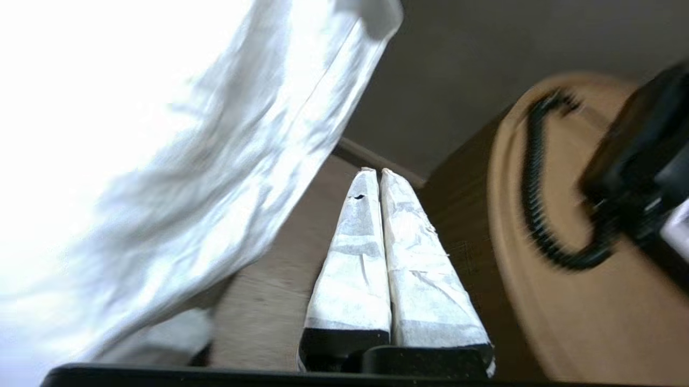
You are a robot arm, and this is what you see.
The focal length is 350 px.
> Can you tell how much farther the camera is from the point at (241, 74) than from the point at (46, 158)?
1.9 inches
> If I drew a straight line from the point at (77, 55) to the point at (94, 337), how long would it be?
4.9 inches
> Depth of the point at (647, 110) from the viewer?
13.3 inches
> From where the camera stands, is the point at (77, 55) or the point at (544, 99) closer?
the point at (77, 55)
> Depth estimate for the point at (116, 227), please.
6.2 inches
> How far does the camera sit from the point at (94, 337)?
6.2 inches
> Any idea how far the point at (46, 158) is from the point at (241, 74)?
3.7 inches
